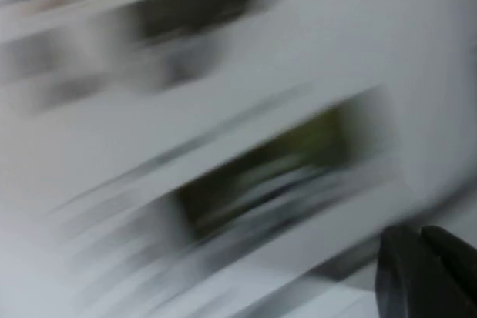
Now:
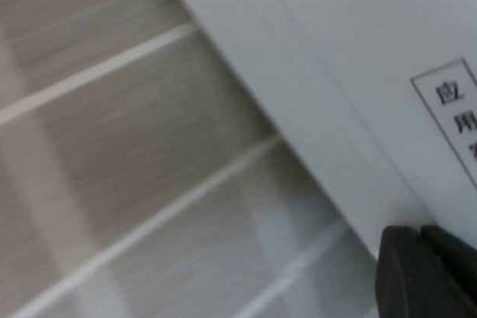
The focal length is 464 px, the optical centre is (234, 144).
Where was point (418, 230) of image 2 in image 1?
on the gripper
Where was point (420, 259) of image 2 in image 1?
on the gripper
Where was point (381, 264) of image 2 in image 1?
on the gripper
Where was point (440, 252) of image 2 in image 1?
on the gripper
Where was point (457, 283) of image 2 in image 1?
on the gripper
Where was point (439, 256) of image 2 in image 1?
on the gripper
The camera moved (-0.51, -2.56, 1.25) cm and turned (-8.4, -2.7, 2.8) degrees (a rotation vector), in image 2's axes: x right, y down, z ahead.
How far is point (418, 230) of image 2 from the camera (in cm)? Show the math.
Same point in image 1: it moves with the camera, so can't triangulate
Depth by eye ≈ 11.5 cm
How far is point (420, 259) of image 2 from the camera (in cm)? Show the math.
Same point in image 1: it moves with the camera, so can't triangulate
Depth by eye ≈ 9.2 cm
